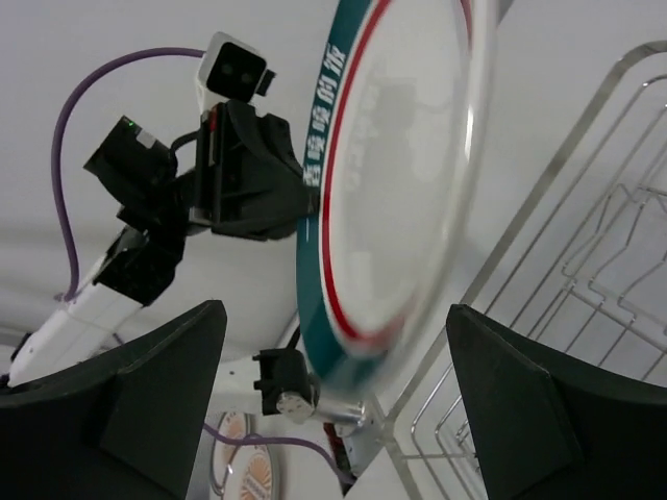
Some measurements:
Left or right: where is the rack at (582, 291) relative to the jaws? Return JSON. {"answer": "right"}
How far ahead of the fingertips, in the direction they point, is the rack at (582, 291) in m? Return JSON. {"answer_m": 0.148}
